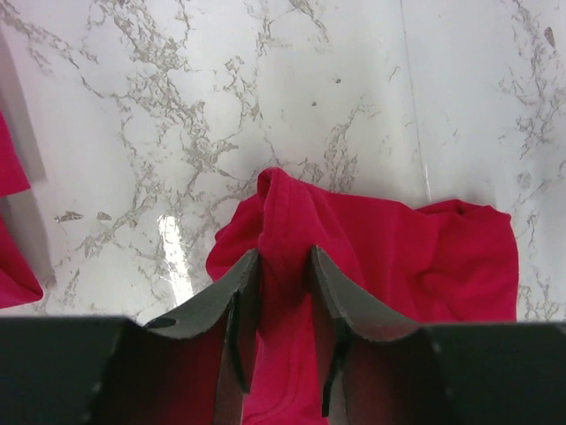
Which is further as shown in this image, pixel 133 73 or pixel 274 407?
pixel 133 73

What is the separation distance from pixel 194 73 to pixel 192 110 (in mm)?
24

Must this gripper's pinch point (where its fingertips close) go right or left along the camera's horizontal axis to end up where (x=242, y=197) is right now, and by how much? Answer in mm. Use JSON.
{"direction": "left", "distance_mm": 28}

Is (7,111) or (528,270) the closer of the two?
(7,111)

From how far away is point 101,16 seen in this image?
0.211m

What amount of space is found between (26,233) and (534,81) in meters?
0.365

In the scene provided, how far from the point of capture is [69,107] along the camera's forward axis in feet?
0.697

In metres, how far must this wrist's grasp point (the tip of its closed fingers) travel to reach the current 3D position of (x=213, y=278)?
0.074

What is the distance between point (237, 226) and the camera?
200mm

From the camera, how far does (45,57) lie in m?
0.208

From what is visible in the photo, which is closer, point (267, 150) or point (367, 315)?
point (367, 315)

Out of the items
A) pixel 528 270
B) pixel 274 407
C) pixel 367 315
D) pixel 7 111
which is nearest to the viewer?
pixel 367 315

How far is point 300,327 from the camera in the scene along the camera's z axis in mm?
145

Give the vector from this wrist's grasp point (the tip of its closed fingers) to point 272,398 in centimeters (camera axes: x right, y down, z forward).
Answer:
(-0.5, 6.2, 0.1)

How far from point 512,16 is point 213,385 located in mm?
307

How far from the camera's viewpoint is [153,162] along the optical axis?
0.728 feet

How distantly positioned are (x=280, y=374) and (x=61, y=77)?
21.4cm

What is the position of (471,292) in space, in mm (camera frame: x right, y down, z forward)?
(122, 52, 228)

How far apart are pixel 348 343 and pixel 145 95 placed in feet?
0.683

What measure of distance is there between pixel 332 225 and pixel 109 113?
0.510 ft

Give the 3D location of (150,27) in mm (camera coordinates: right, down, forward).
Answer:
(-86, -117, 215)

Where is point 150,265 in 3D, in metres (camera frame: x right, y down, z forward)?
(-0.090, 0.034, 0.227)

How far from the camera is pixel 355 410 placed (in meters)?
0.068

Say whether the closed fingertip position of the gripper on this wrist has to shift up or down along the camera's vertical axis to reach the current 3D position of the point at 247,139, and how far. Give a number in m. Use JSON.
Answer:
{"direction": "up", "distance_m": 0.068}

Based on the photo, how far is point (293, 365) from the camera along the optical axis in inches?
5.76

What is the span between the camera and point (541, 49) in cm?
25.2

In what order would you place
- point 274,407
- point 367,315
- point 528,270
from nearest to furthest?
1. point 367,315
2. point 274,407
3. point 528,270
